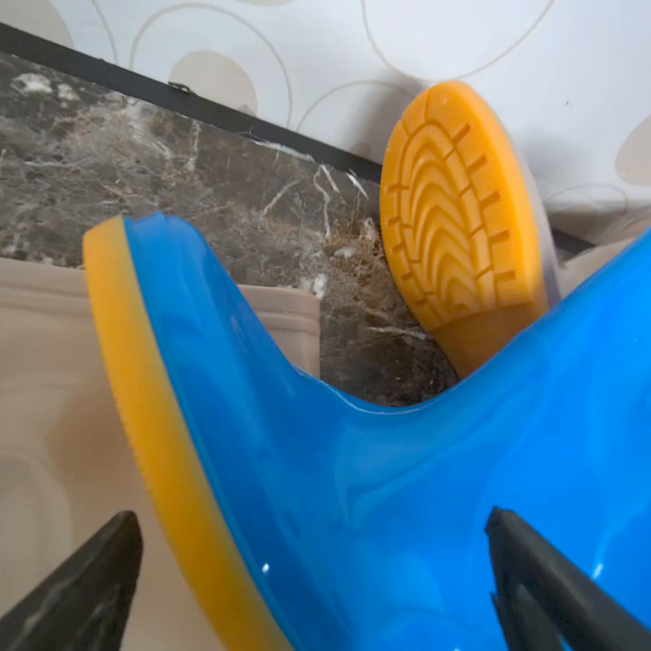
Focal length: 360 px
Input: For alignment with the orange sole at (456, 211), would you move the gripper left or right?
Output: Right
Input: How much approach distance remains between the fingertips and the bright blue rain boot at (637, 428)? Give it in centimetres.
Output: 5.3cm
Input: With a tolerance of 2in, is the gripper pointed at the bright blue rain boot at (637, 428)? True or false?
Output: False
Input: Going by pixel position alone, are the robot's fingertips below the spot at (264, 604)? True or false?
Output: False
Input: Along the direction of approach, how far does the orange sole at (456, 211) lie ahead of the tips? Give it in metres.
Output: 0.130m
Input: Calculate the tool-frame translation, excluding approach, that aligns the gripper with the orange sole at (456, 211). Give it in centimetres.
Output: 7.4cm to the right, 5.2cm up
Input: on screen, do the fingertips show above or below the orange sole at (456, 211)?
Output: Below
